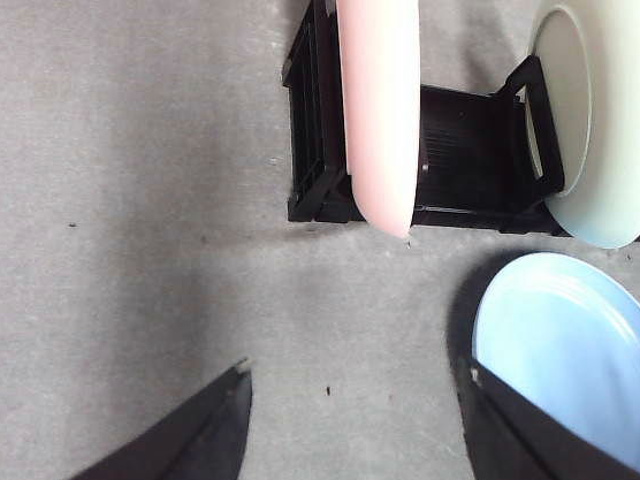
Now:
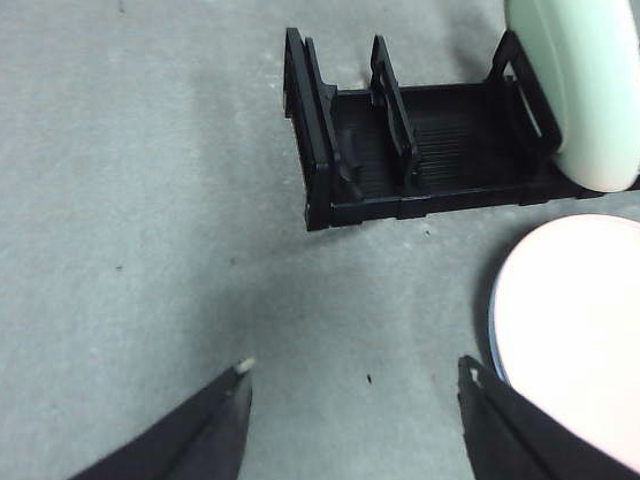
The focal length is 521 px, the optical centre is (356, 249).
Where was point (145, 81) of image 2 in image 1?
[130, 5]
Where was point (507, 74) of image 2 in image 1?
[517, 95]
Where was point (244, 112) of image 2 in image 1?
[239, 69]
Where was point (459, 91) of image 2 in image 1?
[467, 100]
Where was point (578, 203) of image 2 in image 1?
[552, 239]
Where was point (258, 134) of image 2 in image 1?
[251, 98]
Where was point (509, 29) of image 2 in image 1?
[534, 54]
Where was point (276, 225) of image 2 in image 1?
[257, 207]
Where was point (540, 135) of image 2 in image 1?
[540, 171]
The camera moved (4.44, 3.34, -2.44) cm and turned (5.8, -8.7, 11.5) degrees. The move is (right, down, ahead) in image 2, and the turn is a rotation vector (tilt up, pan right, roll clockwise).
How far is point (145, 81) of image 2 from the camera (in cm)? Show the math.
Same point in image 1: (130, 5)
Lens distortion: small
Corrected for the turn = (130, 5) rotated by (-5.8, 8.7, -11.5) degrees = (190, 115)
Disparity in x = 190 − 145 = 45 px
Pixels from centre = 190 − 356 = -166 px
Depth = (focal length × move right − pixels from centre × move ahead) ÷ disparity = (521 × 4.44 − (-166) × (-2.44)) ÷ 45 = (2313.24 − 405.04) ÷ 45 = 1908.2 ÷ 45 = 42.4 cm
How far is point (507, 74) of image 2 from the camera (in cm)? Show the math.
Same point in image 1: (517, 95)
Lens distortion: small
Corrected for the turn = (517, 95) rotated by (-5.8, 8.7, -11.5) degrees = (572, 106)
Disparity in x = 572 − 507 = 65 px
Pixels from centre = 572 − 356 = 216 px
Depth = (focal length × move right − pixels from centre × move ahead) ÷ disparity = (521 × 4.44 − 216 × (-2.44)) ÷ 65 = (2313.24 − (-527.04)) ÷ 65 = 2840.28 ÷ 65 = 43.7 cm
